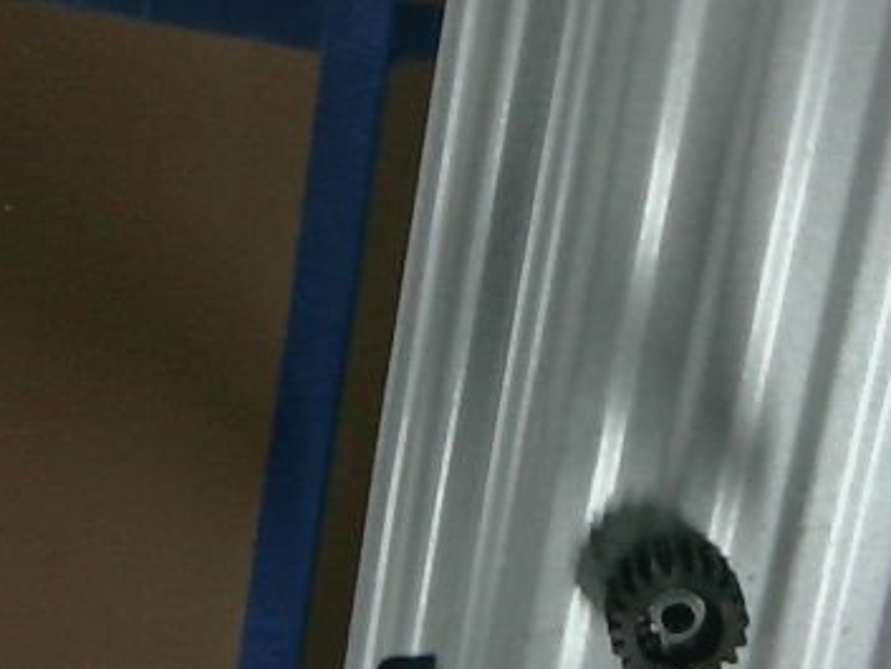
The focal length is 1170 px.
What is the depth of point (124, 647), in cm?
18.9
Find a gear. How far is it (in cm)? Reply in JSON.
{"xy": [675, 602], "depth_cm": 18.0}
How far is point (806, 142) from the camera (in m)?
0.177
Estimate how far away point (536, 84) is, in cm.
17.3
